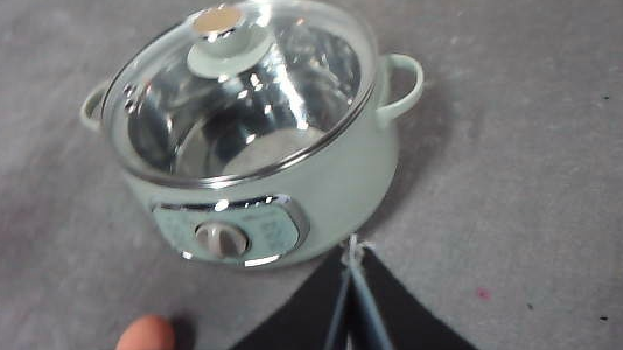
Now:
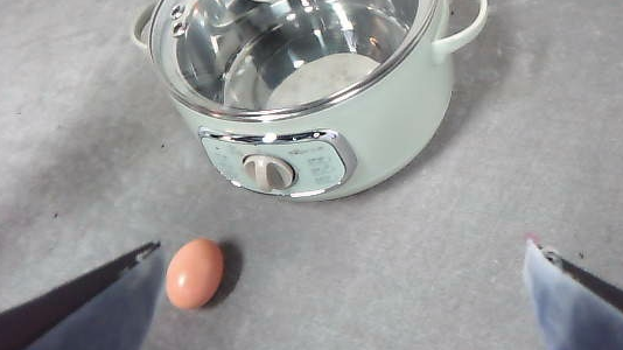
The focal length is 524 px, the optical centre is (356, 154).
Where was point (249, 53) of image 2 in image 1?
[201, 129]
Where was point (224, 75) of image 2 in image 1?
[177, 149]
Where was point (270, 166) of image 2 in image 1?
[223, 233]
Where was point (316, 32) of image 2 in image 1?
[267, 107]
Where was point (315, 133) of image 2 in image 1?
[268, 198]
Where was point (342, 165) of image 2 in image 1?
[295, 229]
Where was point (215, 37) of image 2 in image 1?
[168, 115]
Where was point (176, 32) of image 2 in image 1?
[128, 109]
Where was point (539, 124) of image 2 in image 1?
[481, 184]
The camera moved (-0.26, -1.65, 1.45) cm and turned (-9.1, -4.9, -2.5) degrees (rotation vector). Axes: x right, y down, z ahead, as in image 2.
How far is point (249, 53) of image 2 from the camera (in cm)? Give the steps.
Same point in image 1: (201, 129)
Lens distortion: small
With the camera's turn undone = (201, 129) rotated by (9.1, 4.9, 2.5) degrees = (249, 40)
Shift in y = 40 - 53 = -13 px
Pixels from centre = 40 - 154 = -114 px
Depth = (focal length * move down - pixels from centre * move ahead) / shift = (524 * (-1.65) - (-114) * 1.45) / (-13) = (-864.6 - (-165.3)) / (-13) = -699.3 / (-13) = 53.8 cm
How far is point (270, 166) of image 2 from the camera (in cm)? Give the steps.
Same point in image 1: (223, 233)
Lens distortion: small
With the camera's turn undone = (223, 233) rotated by (9.1, 4.9, 2.5) degrees = (270, 144)
Shift in y = 144 - 166 = -22 px
Pixels from centre = 144 - 154 = -10 px
Depth = (focal length * move down - pixels from centre * move ahead) / shift = (524 * (-1.65) - (-10) * 1.45) / (-22) = (-864.6 - (-14.5)) / (-22) = -850.1 / (-22) = 38.6 cm
